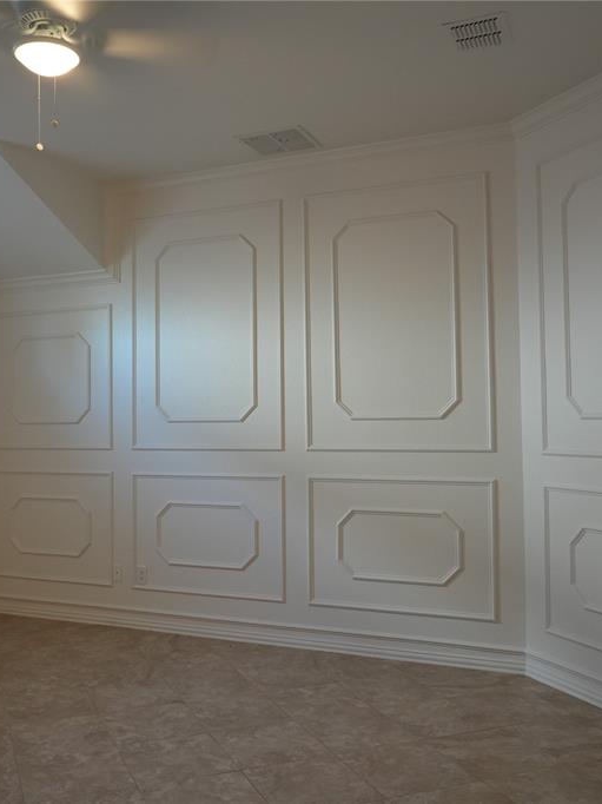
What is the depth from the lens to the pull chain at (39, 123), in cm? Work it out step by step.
Edge pixels: (40, 75), (40, 151)
Physical span across the view ≈ 27.5 cm
Apparent span = 151 - 75 = 76 px
Focal length ≈ 800 px
Distance = focal length * physical span / apparent span = 800 * 27.5 / 76 = 289.5 cm
